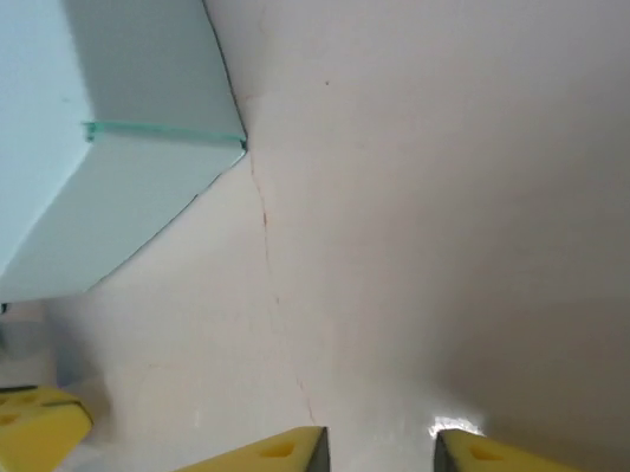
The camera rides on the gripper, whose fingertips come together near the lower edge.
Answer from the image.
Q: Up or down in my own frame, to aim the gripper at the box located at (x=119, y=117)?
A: up
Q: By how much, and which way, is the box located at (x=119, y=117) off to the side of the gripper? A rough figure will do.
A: 6 centimetres left
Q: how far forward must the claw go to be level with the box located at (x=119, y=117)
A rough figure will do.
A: 4 centimetres
